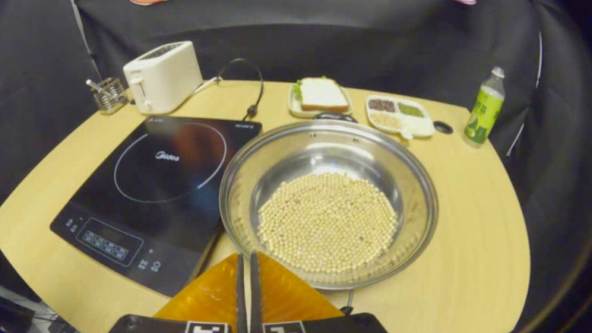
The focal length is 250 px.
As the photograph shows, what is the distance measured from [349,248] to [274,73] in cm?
67.6

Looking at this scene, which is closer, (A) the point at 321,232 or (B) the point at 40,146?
(A) the point at 321,232

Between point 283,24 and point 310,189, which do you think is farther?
point 283,24

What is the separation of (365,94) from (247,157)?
0.45 metres

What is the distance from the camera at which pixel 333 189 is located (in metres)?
0.36

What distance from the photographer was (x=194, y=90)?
2.108ft

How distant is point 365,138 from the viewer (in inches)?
14.88

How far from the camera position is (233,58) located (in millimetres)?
723

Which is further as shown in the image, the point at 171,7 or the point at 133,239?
the point at 171,7

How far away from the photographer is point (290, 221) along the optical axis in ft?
1.04

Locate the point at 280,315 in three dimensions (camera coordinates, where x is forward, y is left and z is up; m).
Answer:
(0.084, 0.002, -0.069)

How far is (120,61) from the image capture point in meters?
0.68

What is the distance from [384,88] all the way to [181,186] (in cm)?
72.2

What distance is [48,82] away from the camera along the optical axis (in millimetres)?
473

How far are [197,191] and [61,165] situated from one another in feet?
1.38

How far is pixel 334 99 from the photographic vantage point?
21.19 inches

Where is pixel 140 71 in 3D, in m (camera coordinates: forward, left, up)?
(0.428, 0.339, 0.248)

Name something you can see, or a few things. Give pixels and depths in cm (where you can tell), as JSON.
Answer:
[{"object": "induction cooktop", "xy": [150, 185], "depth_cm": 30.3}, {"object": "divided snack tray", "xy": [400, 115], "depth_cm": 53.5}, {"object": "sandwich plate", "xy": [320, 96], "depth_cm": 54.6}, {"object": "small glass holder", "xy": [109, 93]}, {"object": "green bottle", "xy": [484, 106]}, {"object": "pot", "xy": [328, 204], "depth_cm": 34.0}]
